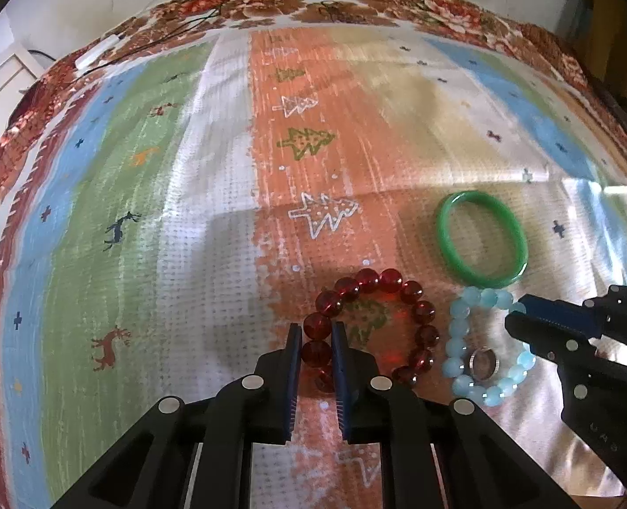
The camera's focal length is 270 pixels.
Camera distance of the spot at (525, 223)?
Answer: 15.9cm
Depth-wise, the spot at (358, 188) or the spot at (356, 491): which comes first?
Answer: the spot at (356, 491)
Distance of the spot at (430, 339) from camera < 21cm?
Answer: yep
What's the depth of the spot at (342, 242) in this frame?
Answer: 15.2cm
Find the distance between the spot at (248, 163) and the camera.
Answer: 18.2cm
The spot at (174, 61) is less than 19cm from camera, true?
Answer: nope
